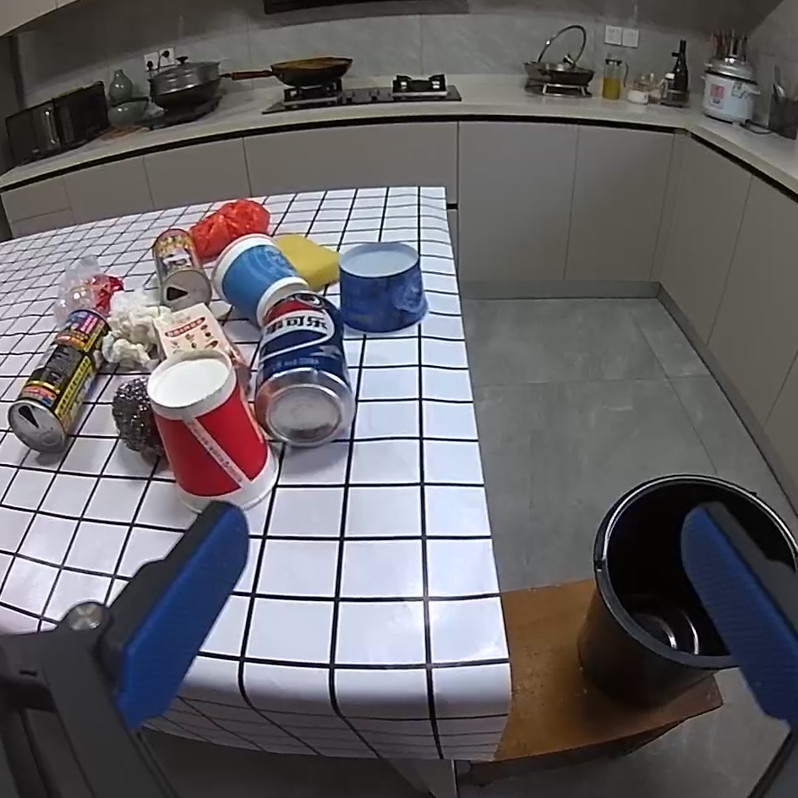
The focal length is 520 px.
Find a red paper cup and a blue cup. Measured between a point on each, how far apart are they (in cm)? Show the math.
Red paper cup: at (219, 454), depth ≈ 25.7 cm
Blue cup: at (383, 297), depth ≈ 41.3 cm
Difference across the image ≈ 12.2 cm
Depth difference = 41.3 - 25.7 = 15.6 cm
Total distance = sqrt(difference across the image^2 + depth difference^2) = sqrt(12.2^2 + 15.6^2) = 19.8 cm
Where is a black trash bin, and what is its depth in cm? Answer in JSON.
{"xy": [651, 641], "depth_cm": 39.3}
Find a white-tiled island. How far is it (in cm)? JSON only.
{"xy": [359, 637], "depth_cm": 22.1}
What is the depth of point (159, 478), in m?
0.293
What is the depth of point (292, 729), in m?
0.225
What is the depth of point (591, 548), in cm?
120.2
